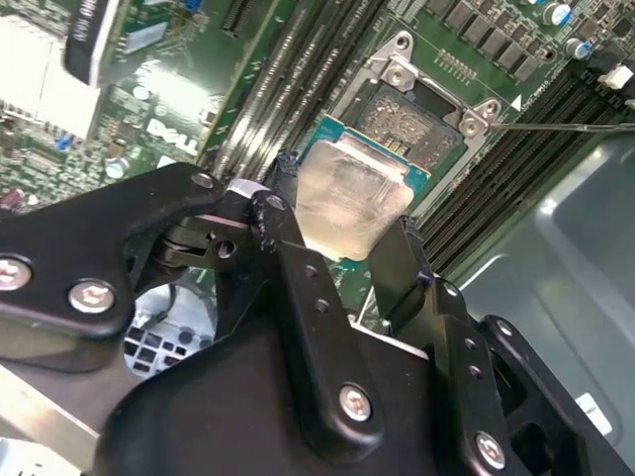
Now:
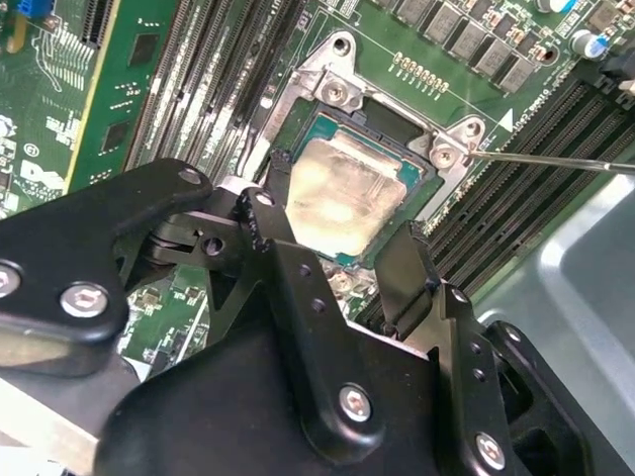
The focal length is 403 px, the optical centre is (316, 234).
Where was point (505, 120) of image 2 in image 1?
[515, 102]
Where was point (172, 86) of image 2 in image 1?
[277, 68]
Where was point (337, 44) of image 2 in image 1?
[399, 41]
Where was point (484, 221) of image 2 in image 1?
[496, 180]
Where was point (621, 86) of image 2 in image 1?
[599, 79]
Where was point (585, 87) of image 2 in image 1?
[574, 79]
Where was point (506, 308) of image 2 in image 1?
[509, 253]
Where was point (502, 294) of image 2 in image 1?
[506, 242]
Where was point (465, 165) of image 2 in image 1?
[485, 135]
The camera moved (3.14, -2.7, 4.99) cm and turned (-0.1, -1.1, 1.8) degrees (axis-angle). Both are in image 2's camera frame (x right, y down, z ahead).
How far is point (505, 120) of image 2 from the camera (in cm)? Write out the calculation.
Match in image 1: (515, 102)
Lens distortion: small
With the camera's turn undone = (515, 102) rotated by (0.1, 1.1, -1.8) degrees = (521, 94)
Disparity in y = 94 - 120 = -26 px
Pixels from centre = 94 - 234 = -140 px
Depth = (focal length * move down - pixels from centre * move ahead) / disparity = (403 * (-2.7) - (-140) * 4.99) / (-26) = (-1088.1 - (-698.6)) / (-26) = -389.5 / (-26) = 15.0 cm
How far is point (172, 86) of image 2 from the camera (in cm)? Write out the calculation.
Match in image 1: (277, 68)
Lens distortion: small
With the camera's turn undone = (277, 68) rotated by (0.1, 1.1, -1.8) degrees = (280, 69)
Disparity in x = 280 - 172 = 108 px
Pixels from centre = 280 - 316 = -36 px
Depth = (focal length * move right - pixels from centre * move ahead) / disparity = (403 * 3.14 - (-36) * 4.99) / 108 = (1265.42 - (-179.64)) / 108 = 1445.06 / 108 = 13.4 cm
